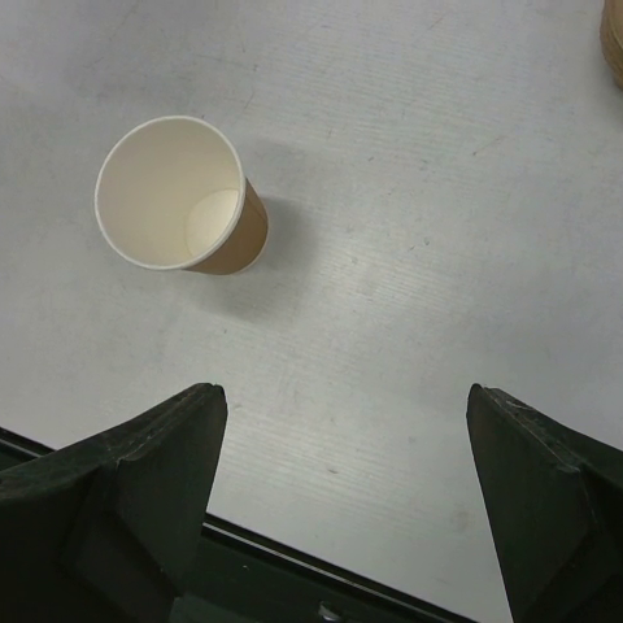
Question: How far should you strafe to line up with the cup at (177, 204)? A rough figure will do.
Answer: left 11 centimeters

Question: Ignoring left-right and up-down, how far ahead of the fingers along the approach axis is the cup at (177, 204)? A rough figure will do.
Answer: 20 centimeters

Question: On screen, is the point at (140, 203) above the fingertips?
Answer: yes

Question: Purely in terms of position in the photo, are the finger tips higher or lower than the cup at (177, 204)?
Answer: lower

